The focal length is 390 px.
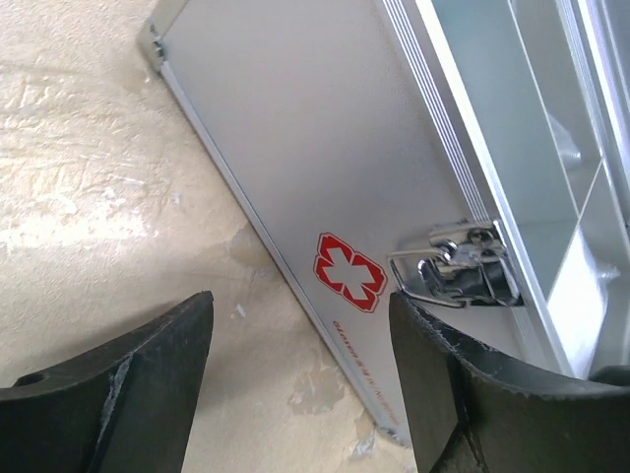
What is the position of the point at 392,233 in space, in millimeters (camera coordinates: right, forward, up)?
(25, 136, 2)

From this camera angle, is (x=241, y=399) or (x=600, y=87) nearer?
(x=241, y=399)

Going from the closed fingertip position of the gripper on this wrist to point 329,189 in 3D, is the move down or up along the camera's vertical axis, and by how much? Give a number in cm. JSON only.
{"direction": "up", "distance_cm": 4.3}

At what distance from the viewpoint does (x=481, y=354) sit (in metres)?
0.089

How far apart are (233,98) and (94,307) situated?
0.311 feet

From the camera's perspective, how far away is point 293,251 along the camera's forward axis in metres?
0.178

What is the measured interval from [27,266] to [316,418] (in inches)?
5.84

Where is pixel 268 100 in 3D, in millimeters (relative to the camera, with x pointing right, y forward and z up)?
(-19, 139, 51)

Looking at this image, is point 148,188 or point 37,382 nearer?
point 37,382

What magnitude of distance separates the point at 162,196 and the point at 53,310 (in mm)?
59

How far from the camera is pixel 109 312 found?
5.69 inches

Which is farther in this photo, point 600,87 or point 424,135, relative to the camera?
point 600,87

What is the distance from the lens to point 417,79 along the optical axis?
102 millimetres

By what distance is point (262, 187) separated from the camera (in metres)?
0.168

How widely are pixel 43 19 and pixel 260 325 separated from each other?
5.92 inches

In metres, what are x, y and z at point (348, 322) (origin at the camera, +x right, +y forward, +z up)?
(0.013, 0.185, -0.040)

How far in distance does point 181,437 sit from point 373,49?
0.411 ft

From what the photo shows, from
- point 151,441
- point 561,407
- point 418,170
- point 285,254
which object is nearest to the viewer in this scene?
point 561,407

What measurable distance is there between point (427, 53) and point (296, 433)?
7.00 inches

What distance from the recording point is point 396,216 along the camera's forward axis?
0.131 m

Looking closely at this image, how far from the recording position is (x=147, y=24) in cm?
15.7

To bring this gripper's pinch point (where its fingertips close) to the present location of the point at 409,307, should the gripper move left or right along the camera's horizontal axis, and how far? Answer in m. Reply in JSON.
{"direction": "right", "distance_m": 0.037}

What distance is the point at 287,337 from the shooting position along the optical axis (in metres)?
0.196

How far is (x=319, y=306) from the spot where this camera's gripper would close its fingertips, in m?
0.044

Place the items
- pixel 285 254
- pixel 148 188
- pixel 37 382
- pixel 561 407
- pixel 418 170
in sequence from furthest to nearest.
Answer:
1. pixel 285 254
2. pixel 148 188
3. pixel 418 170
4. pixel 37 382
5. pixel 561 407

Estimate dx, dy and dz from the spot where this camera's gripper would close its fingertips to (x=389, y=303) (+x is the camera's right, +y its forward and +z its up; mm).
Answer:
(35, 4, -1)

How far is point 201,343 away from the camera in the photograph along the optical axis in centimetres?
13.3
